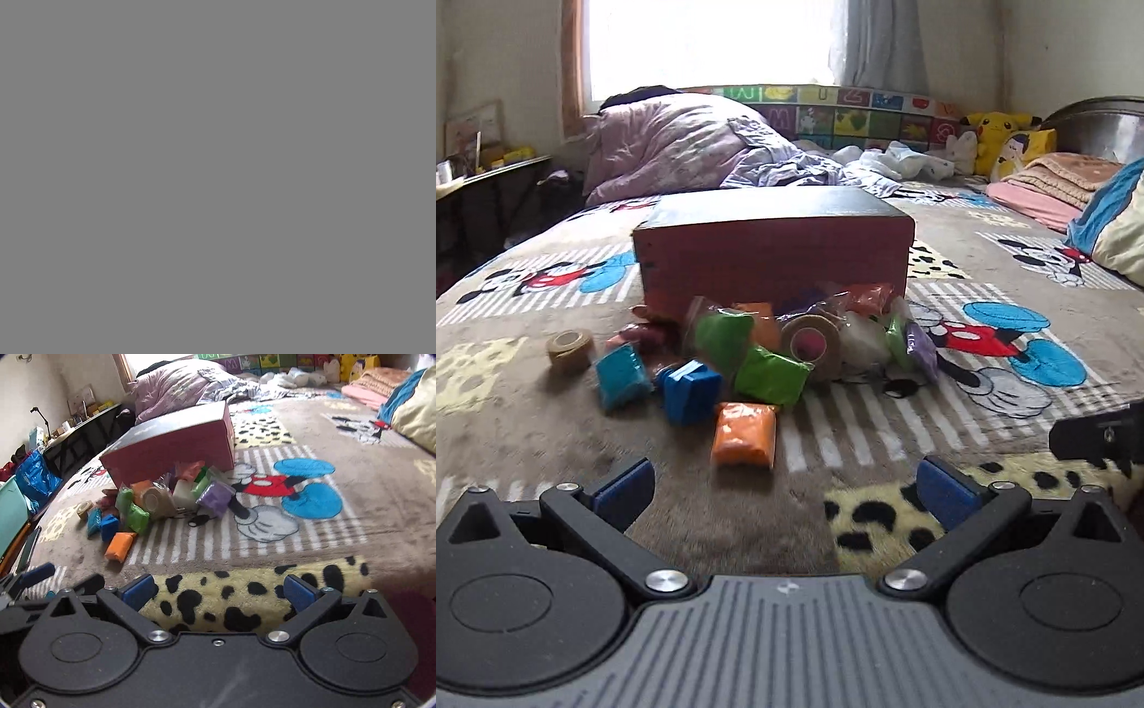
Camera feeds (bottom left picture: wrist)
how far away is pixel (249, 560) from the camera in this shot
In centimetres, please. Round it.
roughly 24 centimetres

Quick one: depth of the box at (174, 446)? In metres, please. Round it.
roughly 0.36 metres

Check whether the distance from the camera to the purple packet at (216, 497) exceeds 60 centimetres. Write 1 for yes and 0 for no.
0

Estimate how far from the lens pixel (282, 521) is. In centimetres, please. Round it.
roughly 27 centimetres

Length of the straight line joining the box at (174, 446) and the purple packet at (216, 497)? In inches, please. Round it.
roughly 6 inches

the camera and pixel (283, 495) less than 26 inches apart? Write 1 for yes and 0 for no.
1

